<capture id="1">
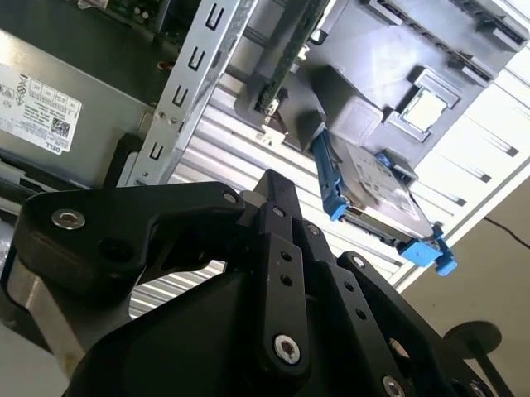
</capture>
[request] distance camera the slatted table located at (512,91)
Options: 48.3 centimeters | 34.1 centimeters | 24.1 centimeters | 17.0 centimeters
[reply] 34.1 centimeters
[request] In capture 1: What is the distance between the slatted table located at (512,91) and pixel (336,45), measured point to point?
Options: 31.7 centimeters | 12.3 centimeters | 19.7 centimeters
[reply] 19.7 centimeters
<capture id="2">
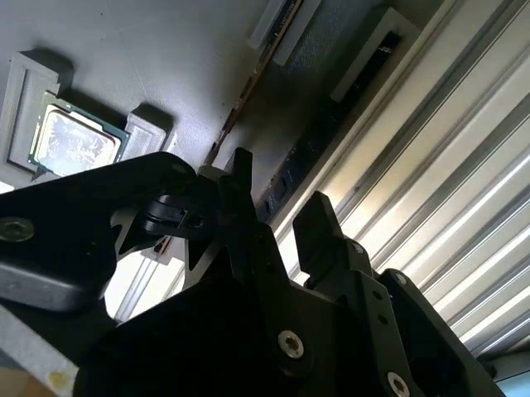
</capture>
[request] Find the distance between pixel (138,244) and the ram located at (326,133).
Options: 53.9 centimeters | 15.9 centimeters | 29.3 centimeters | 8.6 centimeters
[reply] 8.6 centimeters
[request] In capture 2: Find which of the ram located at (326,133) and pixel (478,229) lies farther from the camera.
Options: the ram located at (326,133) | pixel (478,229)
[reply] pixel (478,229)
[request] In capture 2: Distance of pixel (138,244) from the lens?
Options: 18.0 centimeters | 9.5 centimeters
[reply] 9.5 centimeters
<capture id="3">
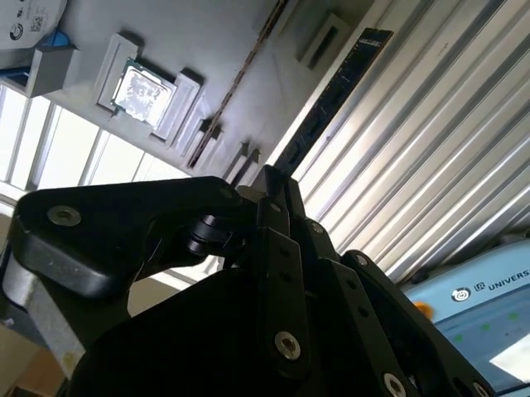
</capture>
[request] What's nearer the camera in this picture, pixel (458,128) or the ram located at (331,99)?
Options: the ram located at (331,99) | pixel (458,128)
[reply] the ram located at (331,99)
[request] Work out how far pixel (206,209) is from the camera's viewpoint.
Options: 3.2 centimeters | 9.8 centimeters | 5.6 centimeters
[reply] 9.8 centimeters
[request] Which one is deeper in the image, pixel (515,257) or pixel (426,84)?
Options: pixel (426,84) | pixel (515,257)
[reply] pixel (515,257)
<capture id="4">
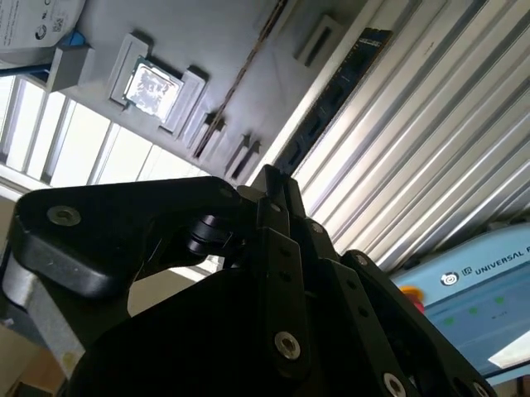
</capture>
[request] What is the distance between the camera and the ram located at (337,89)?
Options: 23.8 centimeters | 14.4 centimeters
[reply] 14.4 centimeters
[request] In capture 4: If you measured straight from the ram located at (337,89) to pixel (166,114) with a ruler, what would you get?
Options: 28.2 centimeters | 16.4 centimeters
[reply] 16.4 centimeters
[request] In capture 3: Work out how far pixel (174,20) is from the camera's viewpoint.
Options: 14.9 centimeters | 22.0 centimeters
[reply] 22.0 centimeters
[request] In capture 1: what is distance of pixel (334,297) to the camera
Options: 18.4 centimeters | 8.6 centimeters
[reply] 8.6 centimeters
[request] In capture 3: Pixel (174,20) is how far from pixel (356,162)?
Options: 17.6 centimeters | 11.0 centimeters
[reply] 17.6 centimeters
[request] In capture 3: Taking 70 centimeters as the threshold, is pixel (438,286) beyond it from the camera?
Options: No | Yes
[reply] No
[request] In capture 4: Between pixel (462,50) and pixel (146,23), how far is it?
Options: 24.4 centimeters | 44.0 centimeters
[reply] 24.4 centimeters
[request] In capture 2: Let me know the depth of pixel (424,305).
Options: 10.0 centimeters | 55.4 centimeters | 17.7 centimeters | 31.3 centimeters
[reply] 10.0 centimeters
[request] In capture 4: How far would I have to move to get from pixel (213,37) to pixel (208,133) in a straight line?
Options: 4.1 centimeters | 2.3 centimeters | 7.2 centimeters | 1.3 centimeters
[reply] 7.2 centimeters
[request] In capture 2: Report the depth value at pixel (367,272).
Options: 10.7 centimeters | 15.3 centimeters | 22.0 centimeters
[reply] 10.7 centimeters
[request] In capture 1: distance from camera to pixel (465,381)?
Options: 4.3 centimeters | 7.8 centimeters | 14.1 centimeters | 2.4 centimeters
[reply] 7.8 centimeters
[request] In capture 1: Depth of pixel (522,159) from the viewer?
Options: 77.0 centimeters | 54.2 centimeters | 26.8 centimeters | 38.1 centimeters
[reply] 38.1 centimeters
